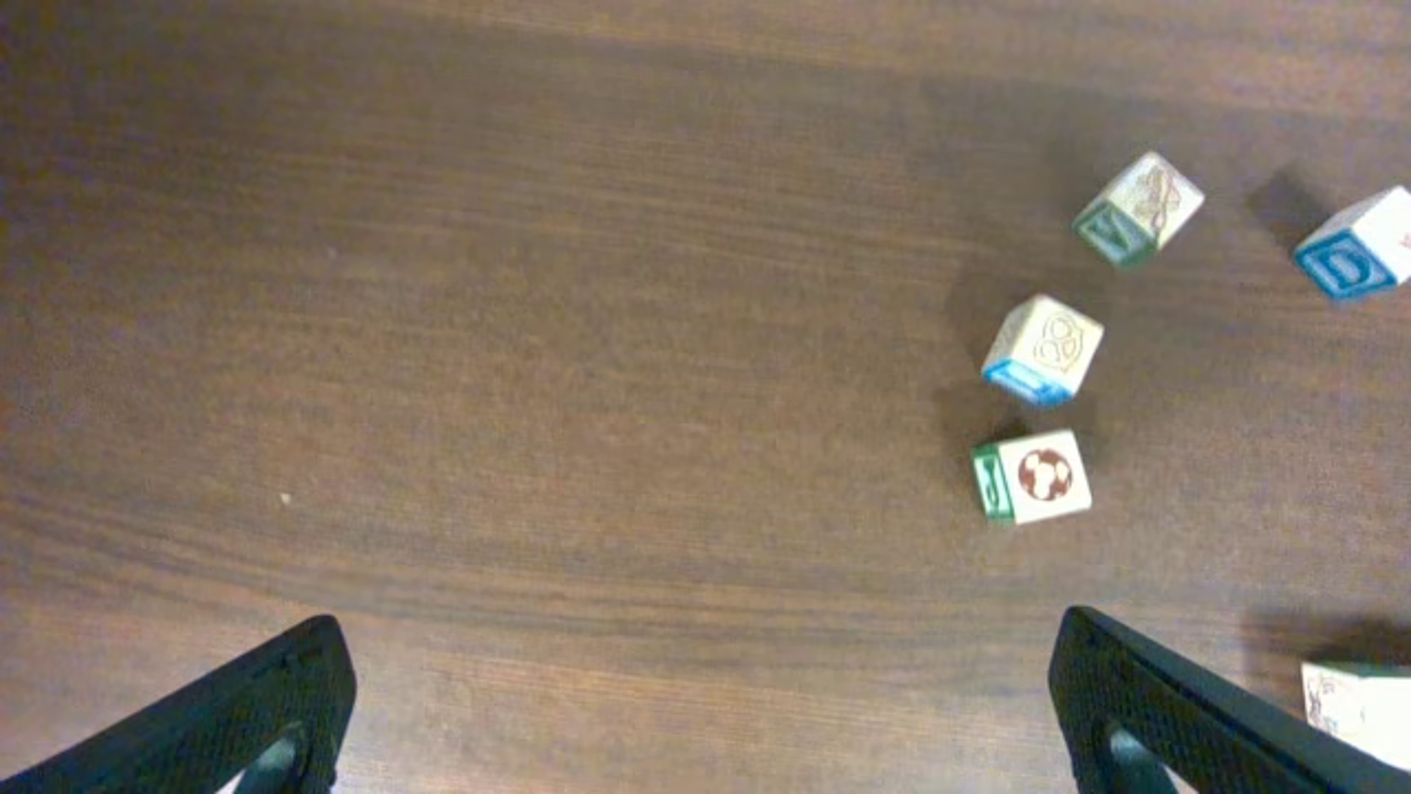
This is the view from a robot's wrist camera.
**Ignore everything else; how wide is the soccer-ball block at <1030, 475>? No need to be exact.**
4 cm

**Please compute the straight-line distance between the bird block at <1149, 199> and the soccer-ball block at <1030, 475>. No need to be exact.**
13 cm

